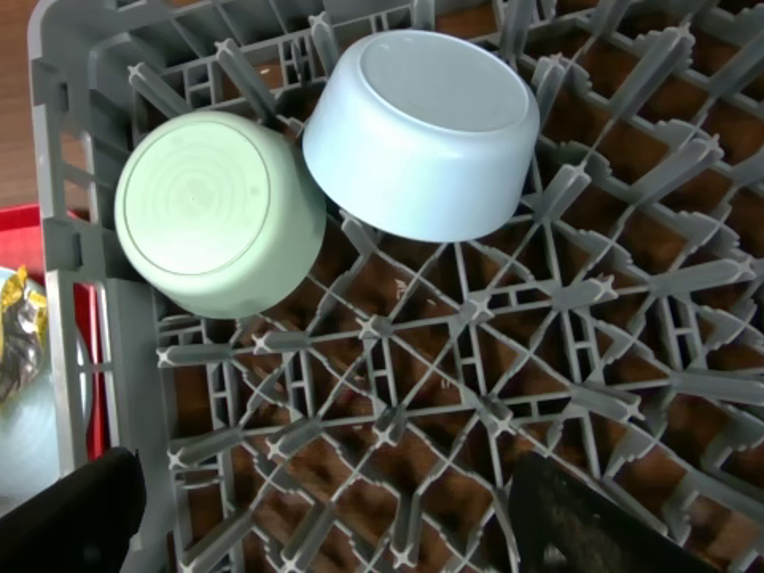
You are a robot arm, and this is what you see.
Prompt: Straight-line distance, gripper fingertips to the dishwasher rack near [581, 319], in centimeters? Round it. Return JSON.
Response: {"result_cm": 25}

